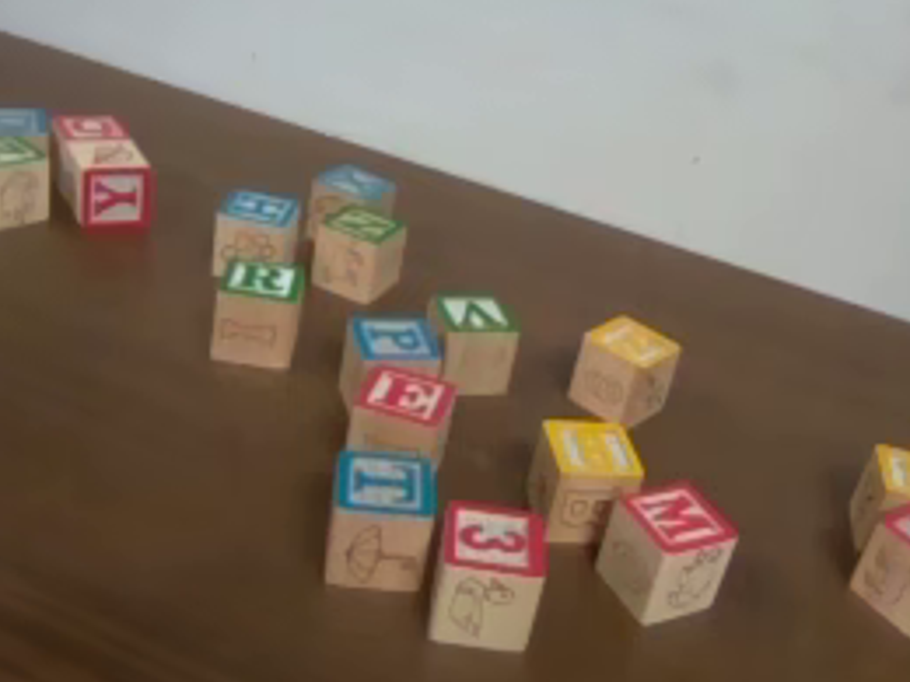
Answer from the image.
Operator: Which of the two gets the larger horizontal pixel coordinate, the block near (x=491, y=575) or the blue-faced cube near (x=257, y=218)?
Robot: The block
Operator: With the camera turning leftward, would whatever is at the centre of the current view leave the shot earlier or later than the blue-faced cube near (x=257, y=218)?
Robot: Earlier
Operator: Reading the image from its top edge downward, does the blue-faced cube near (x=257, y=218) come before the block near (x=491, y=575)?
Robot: Yes
